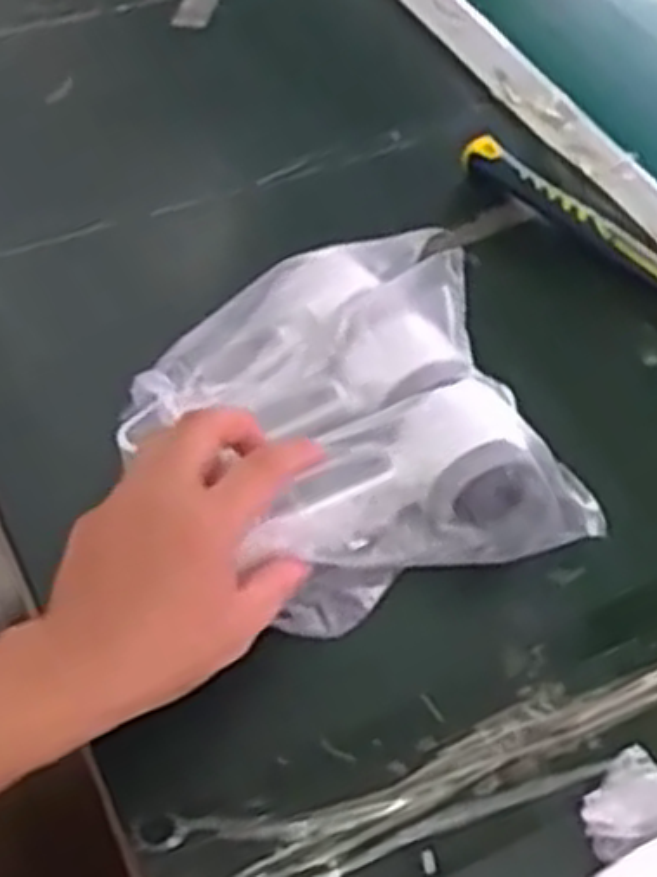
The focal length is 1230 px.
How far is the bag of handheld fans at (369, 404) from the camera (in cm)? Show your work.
Opposite edges: (115, 443), (465, 255)
Physical size ~ 18.6 cm
Size in pixels = sqrt((465 - 115)**2 + (443 - 255)**2) = 397 px
Depth = focal length * physical size / size in pixels = 1230 * 18.6 / 397 = 57.6 cm
